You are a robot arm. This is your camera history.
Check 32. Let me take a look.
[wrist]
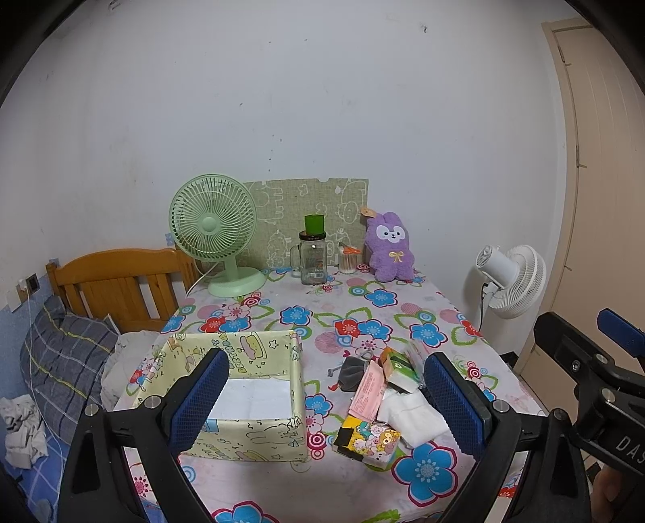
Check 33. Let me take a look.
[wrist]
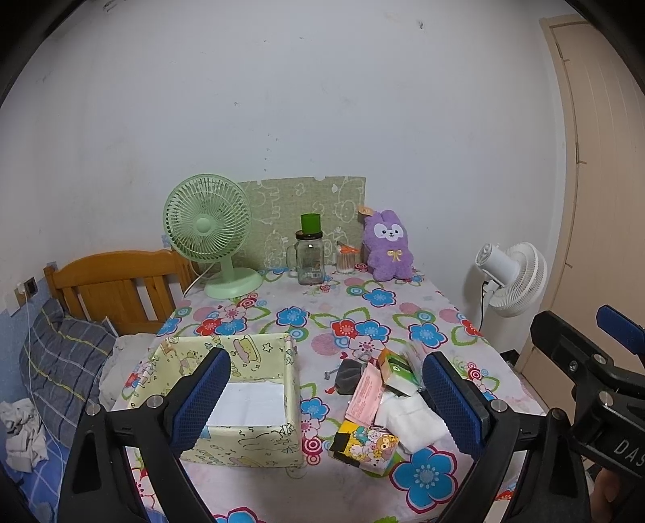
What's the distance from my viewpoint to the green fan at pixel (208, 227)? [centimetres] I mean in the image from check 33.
49 cm

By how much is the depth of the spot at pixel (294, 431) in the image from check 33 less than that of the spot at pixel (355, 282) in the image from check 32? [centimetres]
49 cm

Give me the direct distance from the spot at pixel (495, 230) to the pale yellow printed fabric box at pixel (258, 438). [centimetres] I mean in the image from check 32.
105 cm

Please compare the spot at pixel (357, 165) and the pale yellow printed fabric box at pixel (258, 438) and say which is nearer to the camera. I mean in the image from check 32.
the pale yellow printed fabric box at pixel (258, 438)

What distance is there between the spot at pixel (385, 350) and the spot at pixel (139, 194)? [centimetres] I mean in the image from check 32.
88 cm

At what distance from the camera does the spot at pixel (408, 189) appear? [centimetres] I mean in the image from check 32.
74 cm

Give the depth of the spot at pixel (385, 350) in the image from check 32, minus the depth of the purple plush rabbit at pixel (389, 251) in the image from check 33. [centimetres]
-30 cm

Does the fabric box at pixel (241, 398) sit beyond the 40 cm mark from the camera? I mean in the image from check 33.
no

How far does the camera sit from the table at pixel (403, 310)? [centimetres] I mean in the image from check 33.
55 cm

